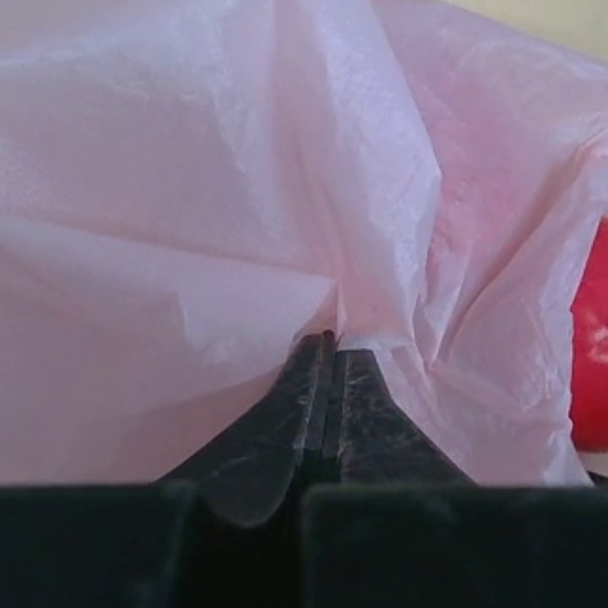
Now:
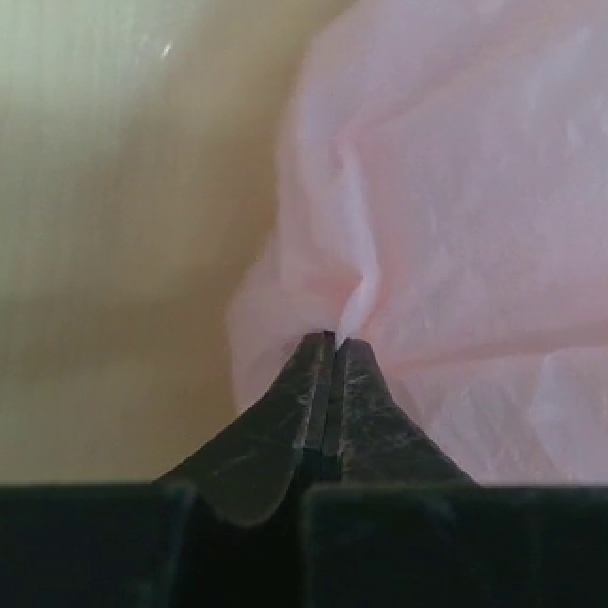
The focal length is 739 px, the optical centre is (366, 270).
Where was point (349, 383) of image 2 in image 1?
on the gripper
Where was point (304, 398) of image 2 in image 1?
on the gripper
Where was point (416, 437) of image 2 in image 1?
on the gripper
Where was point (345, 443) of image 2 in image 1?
on the gripper
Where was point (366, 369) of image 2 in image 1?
on the gripper
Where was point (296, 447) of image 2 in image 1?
on the gripper
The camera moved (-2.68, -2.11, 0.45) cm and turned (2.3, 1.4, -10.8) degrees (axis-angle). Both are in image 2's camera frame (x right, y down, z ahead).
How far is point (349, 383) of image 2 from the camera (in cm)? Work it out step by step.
Match in image 1: it moves with the camera, so can't triangulate
Depth by eye ≈ 11.4 cm
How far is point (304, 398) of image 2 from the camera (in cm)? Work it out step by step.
Match in image 1: it moves with the camera, so can't triangulate
Depth by eye ≈ 10.7 cm
